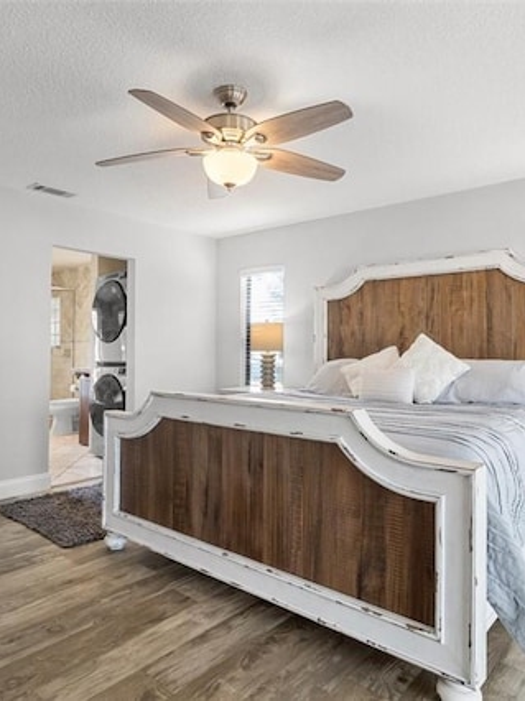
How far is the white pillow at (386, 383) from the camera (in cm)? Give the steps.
Edges: (358, 384), (414, 389)
True size ≈ 38.1 cm
Size in pixels = sqrt((414 - 358)^2 + (389 - 384)^2) = 56 px
Focal length ≈ 510 px
Depth = focal length * true size / size in pixels = 510 * 38.1 / 56 = 347.0 cm
